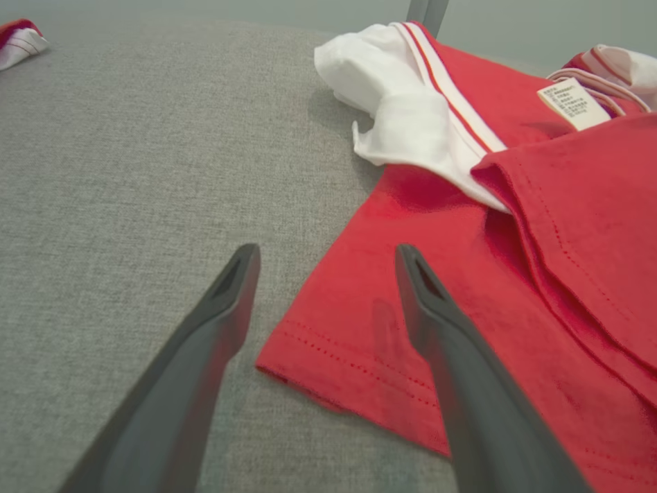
How far would I have to move to get from point [177, 367] to point [490, 218] in a straight line? Measure in centimetres. Digits only. 14
Roughly how far is point [409, 387] from point [437, 205] in the actual scene? Measure in centimetres. Digits only. 8
How far is point [430, 45] from me, looking through this camera? Measure in centimetres. Digits only. 20
Which is closer: point [490, 218], point [387, 45]? point [490, 218]
Is point [177, 367] nearer the camera than point [361, 401] is? yes
What distance separates point [437, 205] from the camera? Measure in centimetres. Digits only. 16
